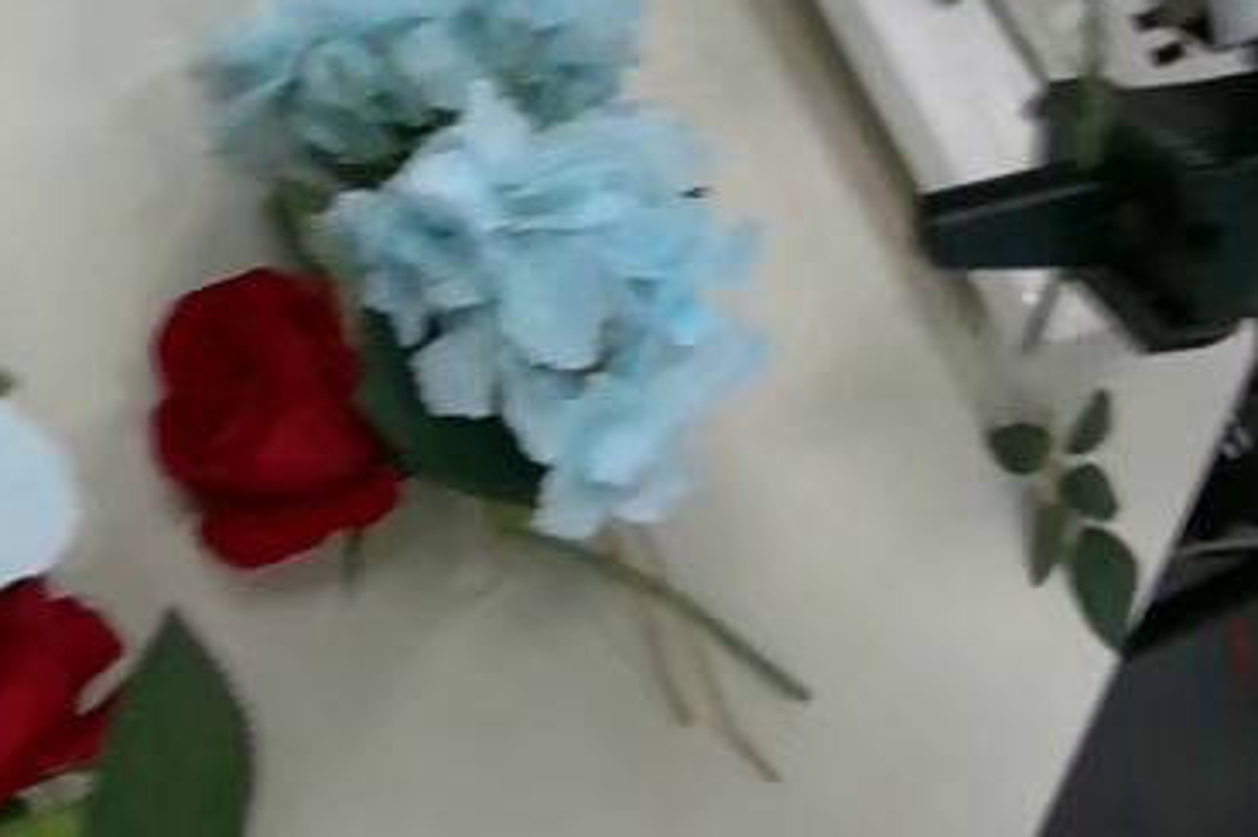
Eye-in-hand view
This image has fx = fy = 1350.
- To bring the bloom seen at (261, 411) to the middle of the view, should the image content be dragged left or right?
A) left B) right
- B
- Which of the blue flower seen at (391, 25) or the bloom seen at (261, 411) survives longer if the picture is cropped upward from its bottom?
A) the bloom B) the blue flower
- B
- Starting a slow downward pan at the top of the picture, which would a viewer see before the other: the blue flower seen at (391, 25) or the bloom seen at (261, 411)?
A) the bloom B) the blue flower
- B
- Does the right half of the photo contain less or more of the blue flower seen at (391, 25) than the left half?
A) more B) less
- B
